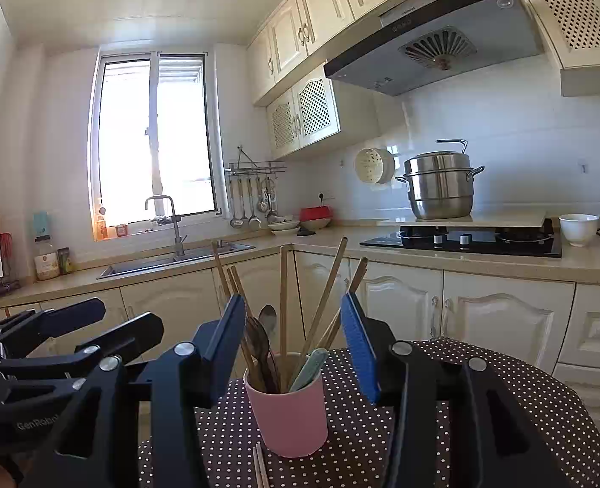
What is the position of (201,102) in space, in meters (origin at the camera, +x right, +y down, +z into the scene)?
(-0.735, -1.058, 1.671)

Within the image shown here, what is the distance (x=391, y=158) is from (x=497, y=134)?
0.654m

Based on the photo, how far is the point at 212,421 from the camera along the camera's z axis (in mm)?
294

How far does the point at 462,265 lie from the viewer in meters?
0.615

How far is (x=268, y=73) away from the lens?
1.502 m

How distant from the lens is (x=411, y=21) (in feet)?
1.906

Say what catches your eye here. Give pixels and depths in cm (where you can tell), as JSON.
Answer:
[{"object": "dark spoon", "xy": [259, 344], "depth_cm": 26.7}, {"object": "pink cup", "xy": [292, 416], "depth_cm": 21.9}, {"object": "steel steamer pot", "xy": [441, 190], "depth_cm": 84.1}, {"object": "sink", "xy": [173, 260]}, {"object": "brown dotted cloth", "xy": [522, 398]}, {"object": "pale green utensil", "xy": [308, 369], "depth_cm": 20.8}]

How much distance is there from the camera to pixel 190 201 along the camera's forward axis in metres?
1.690

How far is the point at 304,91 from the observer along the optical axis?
1.414 metres

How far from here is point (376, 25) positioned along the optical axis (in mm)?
845

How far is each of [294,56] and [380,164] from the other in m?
0.815

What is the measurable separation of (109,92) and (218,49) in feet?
2.982

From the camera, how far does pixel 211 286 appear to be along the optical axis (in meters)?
1.122

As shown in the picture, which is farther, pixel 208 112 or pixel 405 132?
pixel 208 112

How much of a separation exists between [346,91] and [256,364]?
142.4 centimetres

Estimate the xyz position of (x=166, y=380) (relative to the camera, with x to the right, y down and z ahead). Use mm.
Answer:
(-39, 41, 63)

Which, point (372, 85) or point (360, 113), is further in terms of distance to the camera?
point (360, 113)

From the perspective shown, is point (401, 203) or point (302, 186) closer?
point (401, 203)
